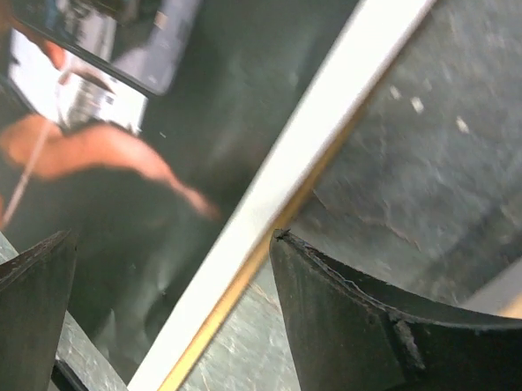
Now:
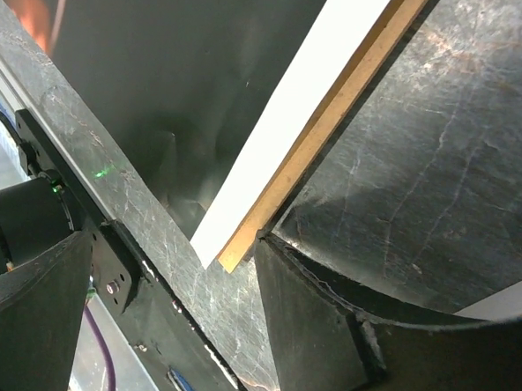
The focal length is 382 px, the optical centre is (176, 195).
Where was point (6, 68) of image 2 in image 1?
out of view
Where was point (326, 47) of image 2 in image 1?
[207, 283]
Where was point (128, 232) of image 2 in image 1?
[71, 370]
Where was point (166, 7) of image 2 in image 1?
[104, 228]
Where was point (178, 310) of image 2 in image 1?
out of view
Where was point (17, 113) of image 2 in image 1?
out of view
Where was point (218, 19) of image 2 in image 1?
[141, 248]
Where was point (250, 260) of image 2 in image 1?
out of view
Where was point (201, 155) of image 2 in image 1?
[134, 325]
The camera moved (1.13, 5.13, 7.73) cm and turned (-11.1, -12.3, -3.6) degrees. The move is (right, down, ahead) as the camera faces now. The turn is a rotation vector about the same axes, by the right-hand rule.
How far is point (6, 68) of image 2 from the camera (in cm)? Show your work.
In image 1: out of view, so can't triangulate
Depth by eye: about 35.8 cm
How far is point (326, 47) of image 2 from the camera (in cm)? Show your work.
In image 1: (207, 283)
Lens distortion: small
With the camera's turn undone = (207, 283) rotated by (11.1, 12.3, 3.6) degrees = (287, 214)
Disparity in y = 214 - 47 = 167 px
Pixels from centre = 214 - 195 = 19 px
Depth = (focal length * move down - pixels from centre * move ahead) / disparity = (382 * 5.13 - 19 * 7.73) / 167 = (1959.66 - 146.87) / 167 = 1812.79 / 167 = 10.9 cm
